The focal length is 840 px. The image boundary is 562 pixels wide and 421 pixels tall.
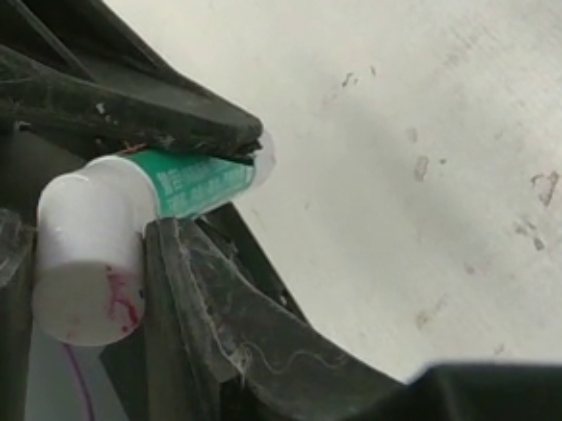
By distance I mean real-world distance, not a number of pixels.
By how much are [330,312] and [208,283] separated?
363 mm

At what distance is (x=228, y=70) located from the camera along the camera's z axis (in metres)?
0.51

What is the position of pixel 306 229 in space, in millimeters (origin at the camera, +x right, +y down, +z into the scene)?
(12, 10, 473)

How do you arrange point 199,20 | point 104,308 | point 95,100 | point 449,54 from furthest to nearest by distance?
point 199,20 > point 449,54 > point 95,100 > point 104,308

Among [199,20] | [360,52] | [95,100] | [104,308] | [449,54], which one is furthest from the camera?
[199,20]

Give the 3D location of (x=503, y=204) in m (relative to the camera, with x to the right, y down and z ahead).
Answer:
(0.095, -0.004, 0.396)

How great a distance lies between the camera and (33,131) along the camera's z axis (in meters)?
0.21

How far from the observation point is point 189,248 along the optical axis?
120 millimetres

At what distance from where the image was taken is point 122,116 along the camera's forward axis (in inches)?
6.49

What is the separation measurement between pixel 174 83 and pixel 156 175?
2.9cm

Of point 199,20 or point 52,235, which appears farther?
point 199,20

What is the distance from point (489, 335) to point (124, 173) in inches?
11.10

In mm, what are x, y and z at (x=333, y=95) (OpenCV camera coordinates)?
(27, -62, 456)

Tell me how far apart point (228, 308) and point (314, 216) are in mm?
372

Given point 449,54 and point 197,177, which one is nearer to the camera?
point 197,177

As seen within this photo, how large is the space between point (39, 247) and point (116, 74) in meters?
0.06

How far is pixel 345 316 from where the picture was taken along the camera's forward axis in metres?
0.46

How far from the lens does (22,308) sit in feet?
0.40

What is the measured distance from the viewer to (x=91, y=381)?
0.60 m

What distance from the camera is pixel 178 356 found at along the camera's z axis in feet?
0.31

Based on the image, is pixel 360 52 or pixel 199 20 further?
pixel 199 20

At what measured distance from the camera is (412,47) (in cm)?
42.2

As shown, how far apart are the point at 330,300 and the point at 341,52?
0.431 feet
